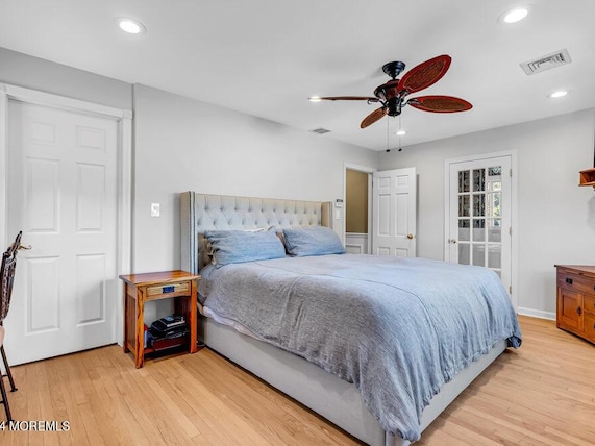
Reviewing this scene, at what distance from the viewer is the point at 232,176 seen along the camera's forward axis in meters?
3.66

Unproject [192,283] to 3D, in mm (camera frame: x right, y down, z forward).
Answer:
(-911, 528, 2794)

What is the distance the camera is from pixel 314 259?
10.4 feet

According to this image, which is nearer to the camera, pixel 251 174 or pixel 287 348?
pixel 287 348

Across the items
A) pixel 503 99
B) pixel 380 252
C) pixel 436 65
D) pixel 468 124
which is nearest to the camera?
pixel 436 65

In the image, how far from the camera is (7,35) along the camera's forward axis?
226 cm

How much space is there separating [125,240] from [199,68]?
165 cm

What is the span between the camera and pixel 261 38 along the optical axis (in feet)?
7.34

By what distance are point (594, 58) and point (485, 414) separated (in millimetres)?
2726

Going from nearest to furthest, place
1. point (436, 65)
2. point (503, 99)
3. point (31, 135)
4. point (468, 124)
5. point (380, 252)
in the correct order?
1. point (436, 65)
2. point (31, 135)
3. point (503, 99)
4. point (468, 124)
5. point (380, 252)

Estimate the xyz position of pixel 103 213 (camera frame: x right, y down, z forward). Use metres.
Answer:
(-1.76, -0.09, 2.94)

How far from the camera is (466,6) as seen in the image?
1868 mm

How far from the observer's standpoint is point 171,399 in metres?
2.10

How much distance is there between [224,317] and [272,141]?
91.5 inches

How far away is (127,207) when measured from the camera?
9.73ft

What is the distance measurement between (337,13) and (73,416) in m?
2.88

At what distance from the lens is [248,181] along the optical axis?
12.5ft

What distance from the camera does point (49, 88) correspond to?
2.63 metres

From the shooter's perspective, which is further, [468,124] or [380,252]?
[380,252]

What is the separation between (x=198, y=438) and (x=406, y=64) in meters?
2.87

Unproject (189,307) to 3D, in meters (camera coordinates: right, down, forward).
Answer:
(-0.99, 0.77, 2.94)

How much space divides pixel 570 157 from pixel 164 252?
15.1 ft
